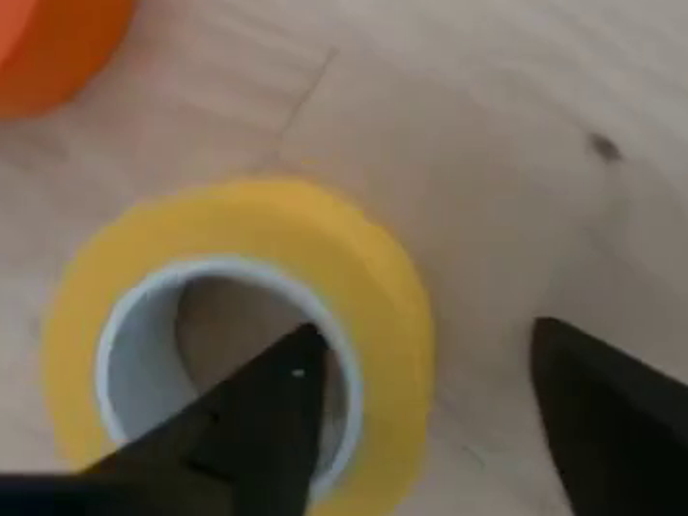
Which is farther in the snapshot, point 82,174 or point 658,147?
point 82,174

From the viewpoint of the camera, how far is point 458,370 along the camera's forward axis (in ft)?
0.368

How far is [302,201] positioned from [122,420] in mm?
42

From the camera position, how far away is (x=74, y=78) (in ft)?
0.356

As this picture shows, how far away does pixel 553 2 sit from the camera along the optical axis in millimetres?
95

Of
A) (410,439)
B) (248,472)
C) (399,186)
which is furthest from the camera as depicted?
(399,186)

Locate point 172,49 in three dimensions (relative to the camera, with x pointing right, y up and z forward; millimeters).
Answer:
(-30, 37, 110)

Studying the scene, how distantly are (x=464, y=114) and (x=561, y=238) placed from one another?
0.026 meters

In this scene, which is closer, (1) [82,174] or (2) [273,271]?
(2) [273,271]

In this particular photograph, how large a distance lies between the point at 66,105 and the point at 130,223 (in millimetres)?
44

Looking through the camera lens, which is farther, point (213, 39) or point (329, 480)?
point (213, 39)

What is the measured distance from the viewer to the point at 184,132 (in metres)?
0.113

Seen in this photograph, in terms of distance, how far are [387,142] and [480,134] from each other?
0.051ft

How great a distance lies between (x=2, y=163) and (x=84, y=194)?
0.018m

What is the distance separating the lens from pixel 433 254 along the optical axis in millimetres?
108

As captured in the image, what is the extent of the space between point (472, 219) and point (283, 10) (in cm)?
4.8

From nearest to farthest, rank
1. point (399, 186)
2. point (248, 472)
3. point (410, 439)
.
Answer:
point (248, 472) → point (410, 439) → point (399, 186)

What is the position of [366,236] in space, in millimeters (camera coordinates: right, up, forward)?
(3, 3, 90)

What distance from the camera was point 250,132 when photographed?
11.1 cm

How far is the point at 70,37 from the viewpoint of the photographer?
9.9cm

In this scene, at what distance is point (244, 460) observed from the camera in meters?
0.062

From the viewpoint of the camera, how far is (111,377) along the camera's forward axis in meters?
0.092

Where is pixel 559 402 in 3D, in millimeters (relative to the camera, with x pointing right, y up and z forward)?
(32, -21, 92)
